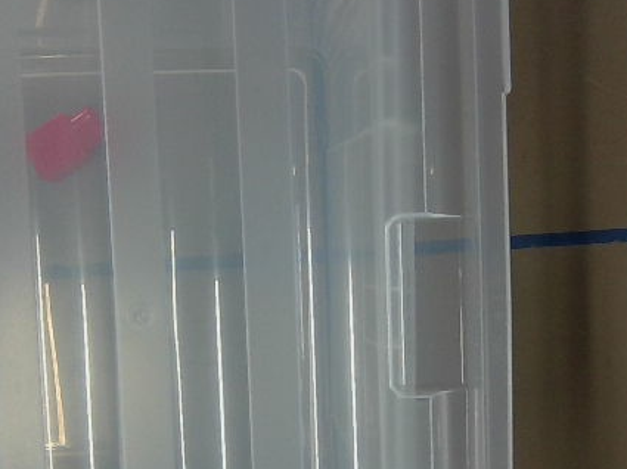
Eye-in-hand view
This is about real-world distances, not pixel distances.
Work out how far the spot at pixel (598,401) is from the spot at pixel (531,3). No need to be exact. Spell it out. Twenty-nine centimetres.
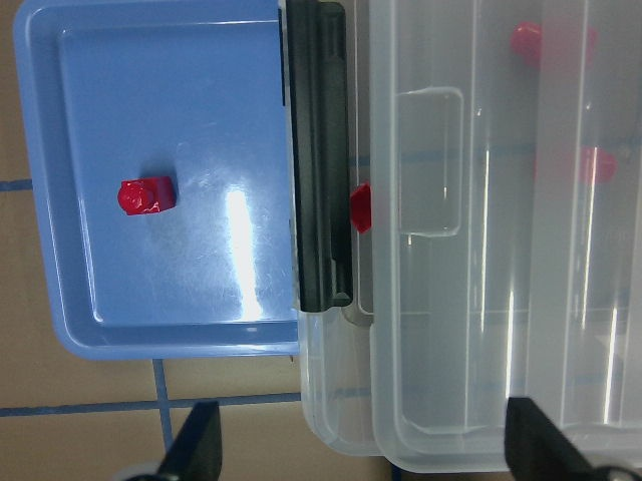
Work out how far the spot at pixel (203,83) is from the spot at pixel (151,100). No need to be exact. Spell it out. Five centimetres.
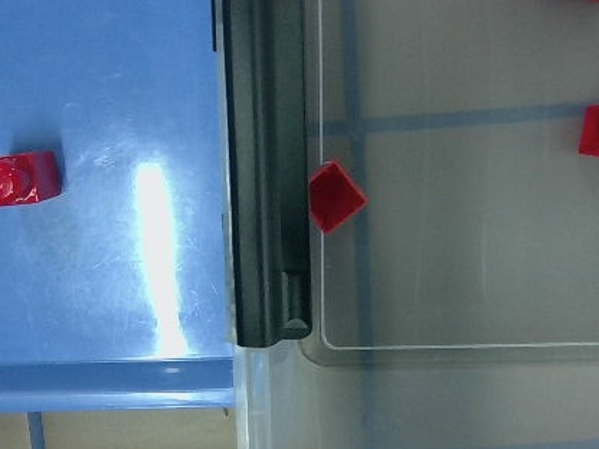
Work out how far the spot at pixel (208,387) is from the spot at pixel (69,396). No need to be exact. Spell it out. Nine centimetres.
